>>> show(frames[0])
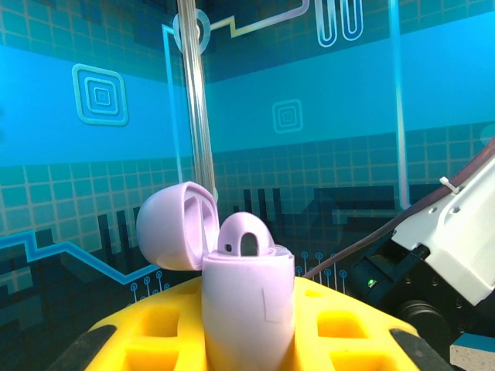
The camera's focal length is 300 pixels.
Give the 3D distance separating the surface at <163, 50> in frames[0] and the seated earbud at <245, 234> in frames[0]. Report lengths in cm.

Just about 81.4 cm.

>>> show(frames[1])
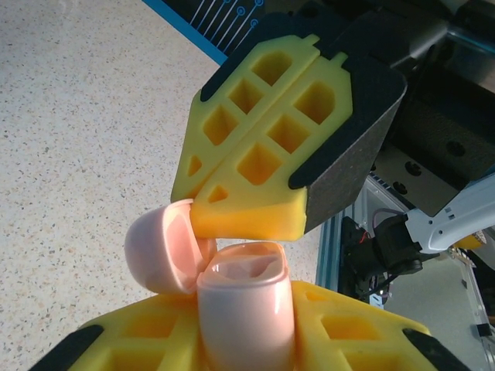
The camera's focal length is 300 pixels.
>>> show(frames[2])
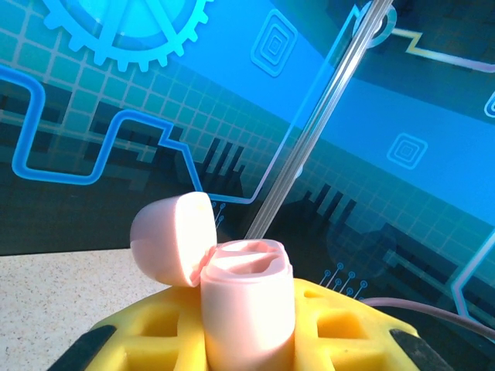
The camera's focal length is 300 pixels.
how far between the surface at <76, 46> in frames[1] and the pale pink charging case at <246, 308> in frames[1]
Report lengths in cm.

It comes to 50.6 cm.

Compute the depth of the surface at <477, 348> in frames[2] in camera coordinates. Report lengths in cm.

The depth is 62.0 cm.

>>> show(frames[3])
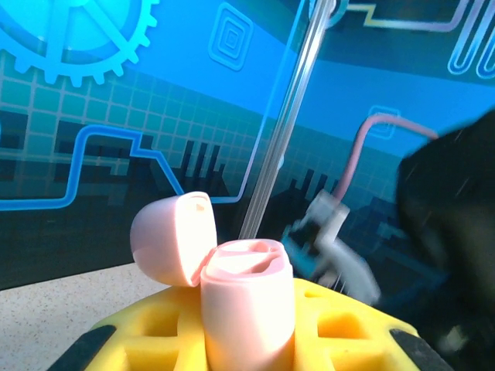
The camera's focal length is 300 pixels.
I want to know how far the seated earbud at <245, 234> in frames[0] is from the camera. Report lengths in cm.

Its depth is about 6.3 cm.

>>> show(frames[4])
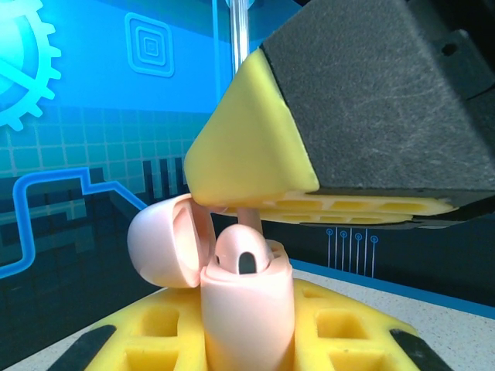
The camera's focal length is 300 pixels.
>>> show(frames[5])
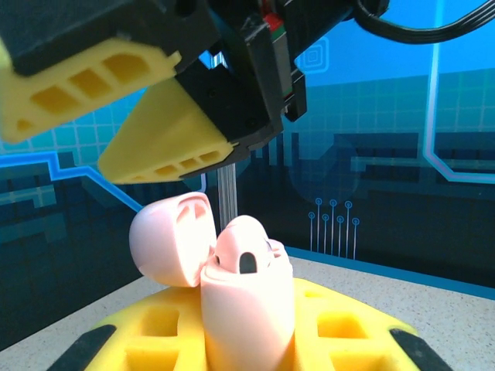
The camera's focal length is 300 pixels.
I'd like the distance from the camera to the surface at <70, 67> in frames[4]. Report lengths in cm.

51.4 cm, roughly.

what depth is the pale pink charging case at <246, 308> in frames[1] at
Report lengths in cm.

Maybe 5.6 cm.

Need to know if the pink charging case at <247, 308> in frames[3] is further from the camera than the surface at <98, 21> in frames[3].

No.

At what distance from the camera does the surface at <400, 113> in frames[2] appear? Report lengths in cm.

76.1 cm.

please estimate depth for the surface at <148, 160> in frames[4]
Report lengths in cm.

About 64.8 cm from the camera.

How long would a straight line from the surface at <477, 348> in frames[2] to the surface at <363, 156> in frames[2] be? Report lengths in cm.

That's roughly 48.7 cm.

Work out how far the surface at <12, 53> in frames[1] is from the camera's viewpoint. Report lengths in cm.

37.2 cm.

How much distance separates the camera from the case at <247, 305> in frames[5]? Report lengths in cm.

The case at <247, 305> in frames[5] sits about 5.6 cm away.

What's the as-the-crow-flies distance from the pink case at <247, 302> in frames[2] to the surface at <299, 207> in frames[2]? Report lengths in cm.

Best guess: 86.7 cm.

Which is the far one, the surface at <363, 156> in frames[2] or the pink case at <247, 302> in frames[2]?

The farther one is the surface at <363, 156> in frames[2].

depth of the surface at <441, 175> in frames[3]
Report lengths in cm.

The surface at <441, 175> in frames[3] sits about 12.9 cm away.

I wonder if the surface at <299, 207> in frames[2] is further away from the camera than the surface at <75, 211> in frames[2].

Yes.

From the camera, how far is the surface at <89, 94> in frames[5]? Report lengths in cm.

Its depth is about 8.1 cm.

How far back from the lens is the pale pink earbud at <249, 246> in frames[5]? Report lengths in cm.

6.1 cm, roughly.

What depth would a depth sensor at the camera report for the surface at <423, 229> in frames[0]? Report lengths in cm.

Estimated at 22.3 cm.

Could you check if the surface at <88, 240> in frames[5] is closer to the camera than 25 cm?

No.

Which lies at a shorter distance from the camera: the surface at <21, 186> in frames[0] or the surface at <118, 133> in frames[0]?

That would be the surface at <21, 186> in frames[0].

